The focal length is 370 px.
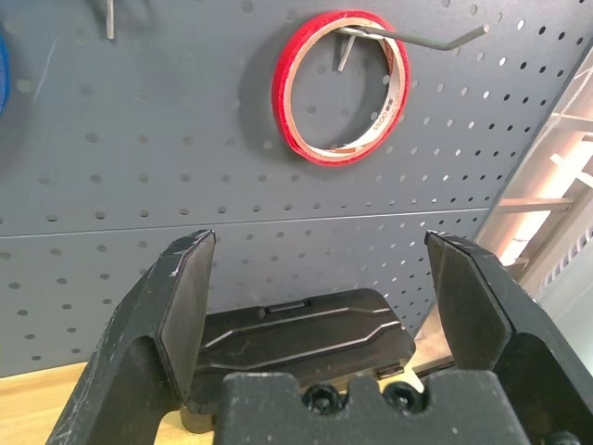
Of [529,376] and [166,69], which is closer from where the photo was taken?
[529,376]

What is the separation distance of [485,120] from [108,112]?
27.8cm

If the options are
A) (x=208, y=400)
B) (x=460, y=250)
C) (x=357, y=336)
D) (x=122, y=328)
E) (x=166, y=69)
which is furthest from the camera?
(x=357, y=336)

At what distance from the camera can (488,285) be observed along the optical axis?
9.1 centimetres

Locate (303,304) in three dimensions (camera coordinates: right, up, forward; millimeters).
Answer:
(8, -75, 331)

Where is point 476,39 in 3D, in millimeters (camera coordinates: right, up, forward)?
(125, 125, 252)

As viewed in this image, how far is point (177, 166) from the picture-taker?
0.22 metres

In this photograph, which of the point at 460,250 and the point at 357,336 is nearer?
the point at 460,250

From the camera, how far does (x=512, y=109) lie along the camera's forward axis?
12.06 inches

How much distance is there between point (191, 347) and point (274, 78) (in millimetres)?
163

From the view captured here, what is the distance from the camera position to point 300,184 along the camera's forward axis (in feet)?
0.87

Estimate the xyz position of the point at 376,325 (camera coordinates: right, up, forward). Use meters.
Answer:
(0.073, -0.094, 0.328)

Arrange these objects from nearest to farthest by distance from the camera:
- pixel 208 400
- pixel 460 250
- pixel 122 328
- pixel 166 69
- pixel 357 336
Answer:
pixel 122 328 → pixel 460 250 → pixel 166 69 → pixel 208 400 → pixel 357 336

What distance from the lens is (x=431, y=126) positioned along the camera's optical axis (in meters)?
0.28

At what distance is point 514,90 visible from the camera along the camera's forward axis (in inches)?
11.59

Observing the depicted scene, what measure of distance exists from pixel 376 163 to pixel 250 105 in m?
0.11

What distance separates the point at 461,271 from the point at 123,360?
87 mm

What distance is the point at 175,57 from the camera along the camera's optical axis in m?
0.19

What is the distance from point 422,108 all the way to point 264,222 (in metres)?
0.14

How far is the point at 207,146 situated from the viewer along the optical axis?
220mm

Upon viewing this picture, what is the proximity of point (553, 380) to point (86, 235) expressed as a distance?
23.3 centimetres

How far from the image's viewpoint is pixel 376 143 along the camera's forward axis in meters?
0.25

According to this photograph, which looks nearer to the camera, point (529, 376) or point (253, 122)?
point (529, 376)
